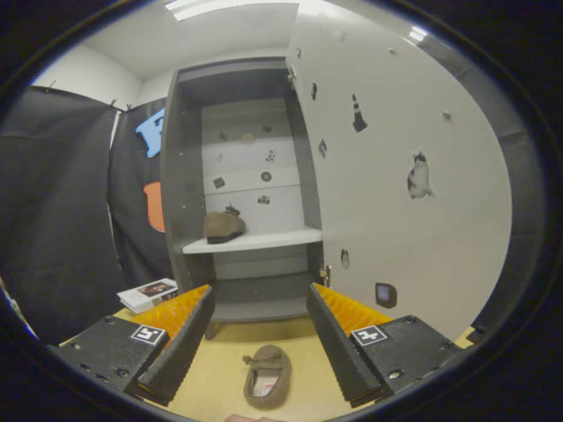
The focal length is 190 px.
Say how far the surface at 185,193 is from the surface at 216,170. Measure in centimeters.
22 centimeters.

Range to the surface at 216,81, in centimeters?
45 centimeters.

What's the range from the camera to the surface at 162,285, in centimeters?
58 centimeters.

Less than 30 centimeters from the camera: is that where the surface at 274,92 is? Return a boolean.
False

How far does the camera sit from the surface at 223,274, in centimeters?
63 centimeters.

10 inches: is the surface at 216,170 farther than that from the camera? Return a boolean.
True

